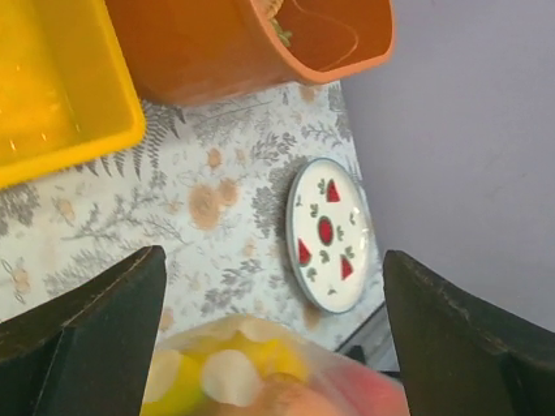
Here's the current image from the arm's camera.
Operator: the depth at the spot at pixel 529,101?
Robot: 71.0 cm
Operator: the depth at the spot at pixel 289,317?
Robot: 60.4 cm
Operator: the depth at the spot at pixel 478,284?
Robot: 80.4 cm
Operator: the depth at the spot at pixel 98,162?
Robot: 41.4 cm
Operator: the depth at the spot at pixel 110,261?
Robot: 41.2 cm
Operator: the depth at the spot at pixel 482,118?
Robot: 74.7 cm
